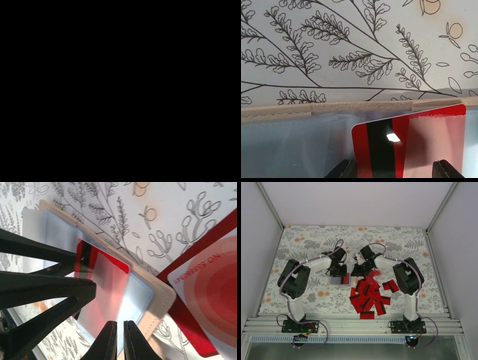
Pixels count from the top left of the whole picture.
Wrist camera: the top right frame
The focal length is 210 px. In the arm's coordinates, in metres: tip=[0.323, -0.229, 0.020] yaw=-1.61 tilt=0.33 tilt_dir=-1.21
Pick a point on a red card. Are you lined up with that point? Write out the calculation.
Red card: pixel (379, 144)
Spot straight below the gripper: (392, 164)
Offset right in the picture ≈ -0.006 m
Offset up in the picture ≈ 0.012 m
Picture right, in the arm's axes = (cos(yaw), sin(yaw)) = (cos(-1.61), sin(-1.61)) = (-0.039, -0.999)
Picture up, in the arm's axes = (-sin(yaw), cos(yaw)) = (0.999, -0.039)
Move = offset right × picture right + offset up × picture up = -0.006 × (-0.039, -0.999) + 0.012 × (0.999, -0.039) = (0.012, 0.006) m
New position = tip + move = (0.323, -0.229) + (0.012, 0.006) = (0.335, -0.223) m
Length of the move = √(0.012² + 0.006²) = 0.013 m
Lined up (within 0.02 m)? 0.013 < 0.02, so yes
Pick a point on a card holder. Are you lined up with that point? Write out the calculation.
Card holder: pixel (255, 114)
Spot straight below the gripper: (392, 164)
Offset right in the picture ≈ -0.053 m
Offset up in the picture ≈ 0.030 m
Picture right, in the arm's axes = (cos(yaw), sin(yaw)) = (cos(-1.61), sin(-1.61)) = (-0.039, -0.999)
Picture up, in the arm's axes = (-sin(yaw), cos(yaw)) = (0.999, -0.039)
Move = offset right × picture right + offset up × picture up = -0.053 × (-0.039, -0.999) + 0.030 × (0.999, -0.039) = (0.032, 0.052) m
New position = tip + move = (0.323, -0.229) + (0.032, 0.052) = (0.355, -0.177) m
Length of the move = √(0.032² + 0.052²) = 0.061 m
Lined up (within 0.02 m)? 0.061 ≥ 0.02, so no
